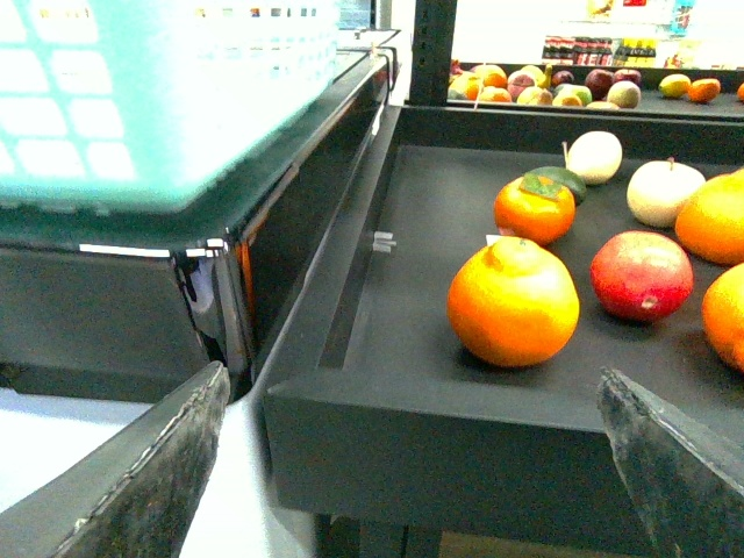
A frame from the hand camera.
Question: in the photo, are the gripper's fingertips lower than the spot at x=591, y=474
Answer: No.

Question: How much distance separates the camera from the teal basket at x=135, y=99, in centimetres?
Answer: 15.2 centimeters.

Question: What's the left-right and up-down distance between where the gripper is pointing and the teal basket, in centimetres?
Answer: Left: 8.7 centimeters, then up: 4.6 centimeters.

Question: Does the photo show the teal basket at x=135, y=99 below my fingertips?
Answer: No.

